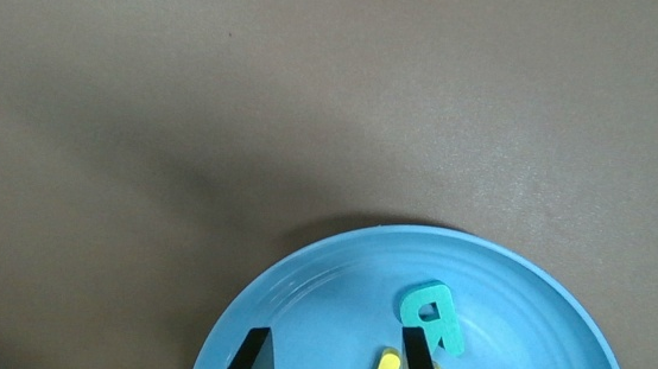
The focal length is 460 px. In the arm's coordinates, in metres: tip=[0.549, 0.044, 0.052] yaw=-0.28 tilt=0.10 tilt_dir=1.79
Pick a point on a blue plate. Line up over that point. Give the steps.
Blue plate: pixel (329, 299)
Spot straight below the gripper: (347, 307)
Gap right in the image ≈ -0.009 m
Gap up in the image ≈ 0.005 m
Image right, in the arm's axes = (cos(yaw), sin(yaw)) = (cos(-0.28), sin(-0.28)) = (0.961, -0.276)
Image up, in the arm's axes = (-sin(yaw), cos(yaw)) = (0.276, 0.961)
Move = gap right × image right + gap up × image up = -0.009 × (0.961, -0.276) + 0.005 × (0.276, 0.961) = (-0.007, 0.007) m
Target = tip + move = (0.549, 0.044) + (-0.007, 0.007) = (0.542, 0.051) m
Length of the move = √((-0.007)² + 0.007²) = 0.010 m
Already lined up (within 0.02 m)? 0.010 < 0.02, so yes
